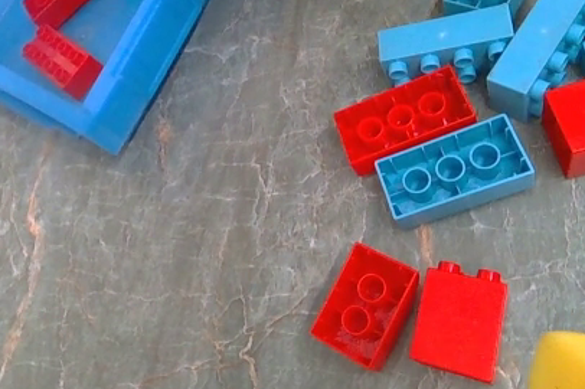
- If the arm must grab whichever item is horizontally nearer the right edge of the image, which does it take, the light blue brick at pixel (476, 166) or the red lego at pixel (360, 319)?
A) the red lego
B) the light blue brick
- B) the light blue brick
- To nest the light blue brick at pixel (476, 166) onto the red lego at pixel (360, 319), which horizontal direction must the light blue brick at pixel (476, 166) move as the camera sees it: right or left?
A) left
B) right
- A) left
